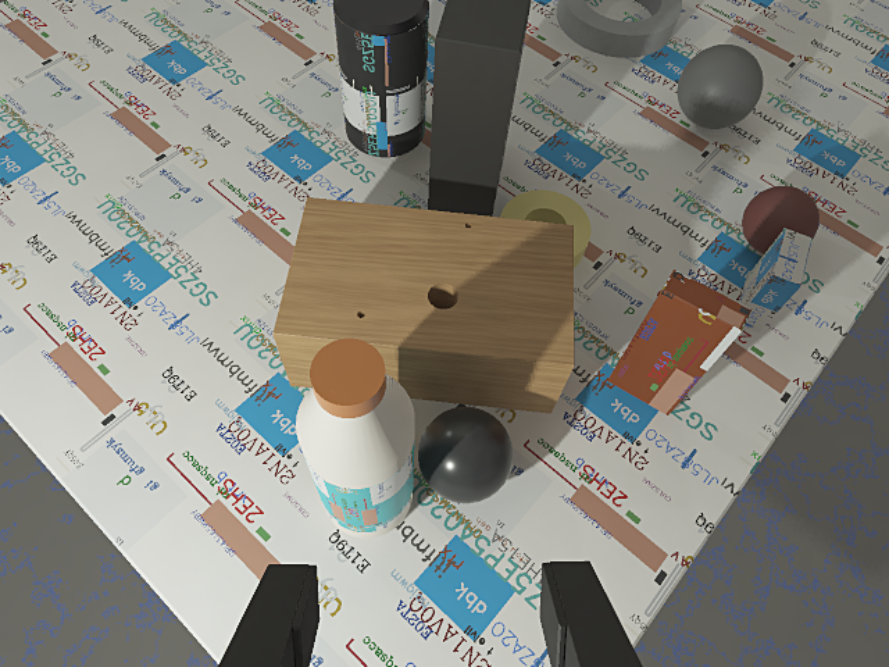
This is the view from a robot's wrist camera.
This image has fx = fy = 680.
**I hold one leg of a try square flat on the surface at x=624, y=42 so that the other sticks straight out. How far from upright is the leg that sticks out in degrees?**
89

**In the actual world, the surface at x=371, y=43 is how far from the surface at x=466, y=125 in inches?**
4

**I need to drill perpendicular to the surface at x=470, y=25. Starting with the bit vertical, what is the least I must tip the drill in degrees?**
0

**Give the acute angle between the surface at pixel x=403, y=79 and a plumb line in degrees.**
0

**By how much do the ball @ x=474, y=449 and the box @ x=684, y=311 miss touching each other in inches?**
4

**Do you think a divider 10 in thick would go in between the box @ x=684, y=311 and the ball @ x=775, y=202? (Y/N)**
N.

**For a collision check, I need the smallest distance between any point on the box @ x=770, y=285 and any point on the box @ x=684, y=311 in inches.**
3

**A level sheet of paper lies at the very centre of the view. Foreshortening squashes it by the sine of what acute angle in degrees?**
60

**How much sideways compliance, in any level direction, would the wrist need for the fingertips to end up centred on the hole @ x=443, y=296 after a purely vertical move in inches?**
8

